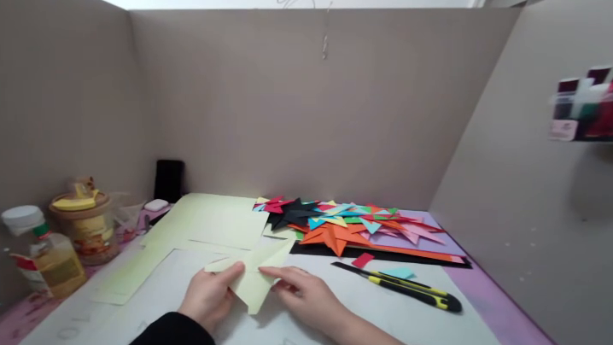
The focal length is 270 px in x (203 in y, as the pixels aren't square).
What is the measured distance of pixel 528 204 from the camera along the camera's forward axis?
48.9 centimetres

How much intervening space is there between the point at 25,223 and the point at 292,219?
48.6cm

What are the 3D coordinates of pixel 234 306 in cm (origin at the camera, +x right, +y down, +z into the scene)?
(-10.8, 26.8, 37.8)

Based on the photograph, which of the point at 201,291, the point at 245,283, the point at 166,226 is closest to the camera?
the point at 201,291

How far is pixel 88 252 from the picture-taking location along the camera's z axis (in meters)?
0.422

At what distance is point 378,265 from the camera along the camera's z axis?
545mm

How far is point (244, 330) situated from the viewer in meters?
0.358

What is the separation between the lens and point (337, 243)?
0.572 meters

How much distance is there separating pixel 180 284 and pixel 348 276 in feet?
0.974

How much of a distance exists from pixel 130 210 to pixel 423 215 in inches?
29.29

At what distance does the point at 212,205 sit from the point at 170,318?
0.416 m

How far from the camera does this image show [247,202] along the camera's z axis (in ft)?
2.387

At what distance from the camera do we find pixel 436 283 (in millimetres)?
512

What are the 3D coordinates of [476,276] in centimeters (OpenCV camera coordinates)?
(32.3, 27.0, 56.3)

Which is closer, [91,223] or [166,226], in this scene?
[91,223]

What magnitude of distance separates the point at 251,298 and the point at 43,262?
0.313m

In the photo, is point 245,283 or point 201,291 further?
point 245,283

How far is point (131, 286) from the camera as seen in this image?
0.402 metres

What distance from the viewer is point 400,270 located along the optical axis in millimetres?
538

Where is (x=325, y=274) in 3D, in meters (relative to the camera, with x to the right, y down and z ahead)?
(0.033, 0.250, 0.493)

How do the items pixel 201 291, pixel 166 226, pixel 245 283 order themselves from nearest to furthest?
pixel 201 291
pixel 245 283
pixel 166 226

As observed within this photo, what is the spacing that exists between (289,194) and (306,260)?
30.7 cm
